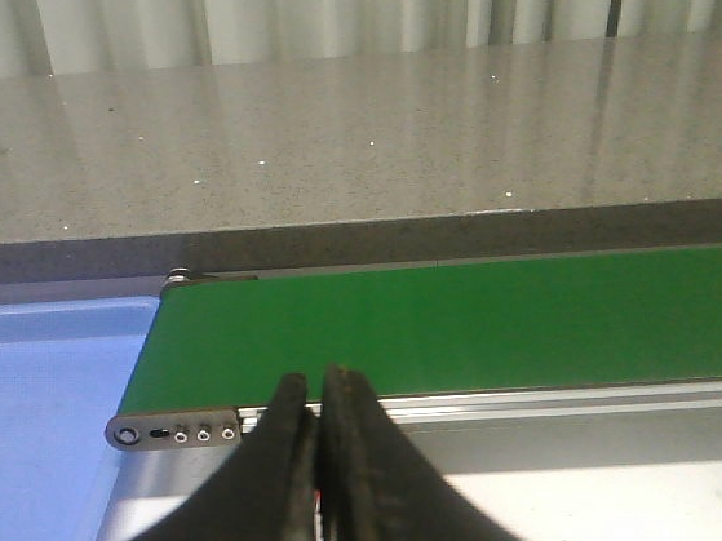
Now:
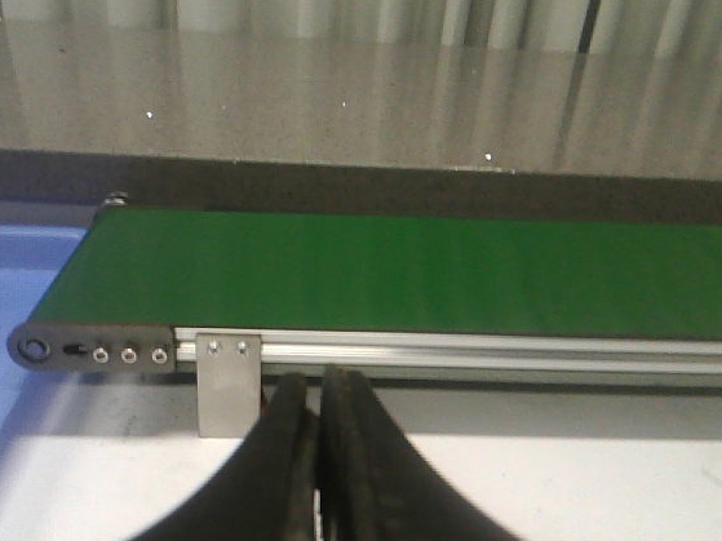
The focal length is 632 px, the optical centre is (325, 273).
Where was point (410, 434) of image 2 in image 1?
[450, 477]
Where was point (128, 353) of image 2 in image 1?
[202, 433]
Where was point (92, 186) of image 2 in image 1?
[155, 261]
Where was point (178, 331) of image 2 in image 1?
[242, 411]
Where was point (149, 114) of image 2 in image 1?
[196, 181]
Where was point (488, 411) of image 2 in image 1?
[520, 448]
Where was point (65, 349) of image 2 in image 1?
[151, 433]
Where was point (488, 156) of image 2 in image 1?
[509, 194]
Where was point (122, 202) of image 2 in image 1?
[182, 277]
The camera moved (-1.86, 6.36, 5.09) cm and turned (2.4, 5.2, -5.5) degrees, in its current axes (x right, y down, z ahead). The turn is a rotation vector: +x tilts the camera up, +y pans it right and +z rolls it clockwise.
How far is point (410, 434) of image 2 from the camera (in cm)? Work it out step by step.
In image 1: (450, 477)
Lens distortion: small
Corrected for the turn = (450, 477) rotated by (-2.4, -5.2, 5.5) degrees = (371, 512)
Disparity in y = 512 - 434 = 78 px
Pixels from centre = 512 - 273 = 239 px
Depth = (focal length * move down - pixels from centre * move ahead) / disparity = (632 * 6.36 - 239 * 5.09) / 78 = (4019.52 - 1216.51) / 78 = 2803.01 / 78 = 35.9 cm
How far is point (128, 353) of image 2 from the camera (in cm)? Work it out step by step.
In image 1: (202, 433)
Lens distortion: small
Corrected for the turn = (202, 433) rotated by (-2.4, -5.2, 5.5) degrees = (123, 450)
Disparity in y = 450 - 353 = 97 px
Pixels from centre = 450 - 273 = 177 px
Depth = (focal length * move down - pixels from centre * move ahead) / disparity = (632 * 6.36 - 177 * 5.09) / 97 = (4019.52 - 900.93) / 97 = 3118.59 / 97 = 32.2 cm
